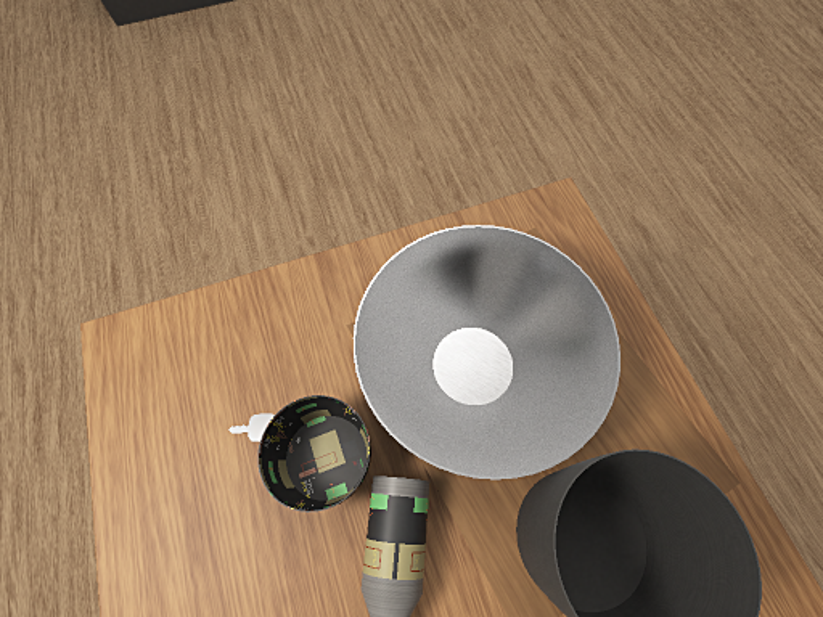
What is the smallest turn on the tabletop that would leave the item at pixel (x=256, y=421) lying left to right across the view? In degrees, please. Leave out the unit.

3

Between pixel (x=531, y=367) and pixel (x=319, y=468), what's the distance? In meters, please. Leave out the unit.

0.244

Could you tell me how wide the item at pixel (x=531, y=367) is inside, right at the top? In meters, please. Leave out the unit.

0.239

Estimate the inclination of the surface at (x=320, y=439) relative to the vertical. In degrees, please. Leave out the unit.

90

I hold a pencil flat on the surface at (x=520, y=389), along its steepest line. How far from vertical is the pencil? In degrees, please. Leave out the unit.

45

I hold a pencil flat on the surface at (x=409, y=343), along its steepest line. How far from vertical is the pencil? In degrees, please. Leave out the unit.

43

